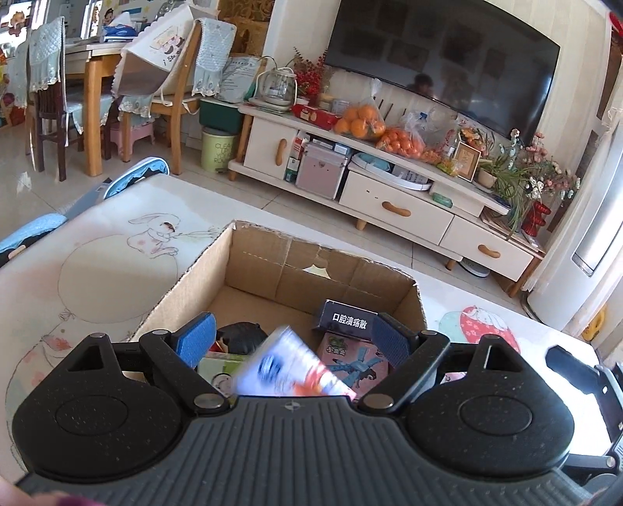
**Find a cardboard box and give the pixel. Format: JSON**
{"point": [389, 288]}

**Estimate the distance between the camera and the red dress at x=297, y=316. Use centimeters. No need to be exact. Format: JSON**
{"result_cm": null}

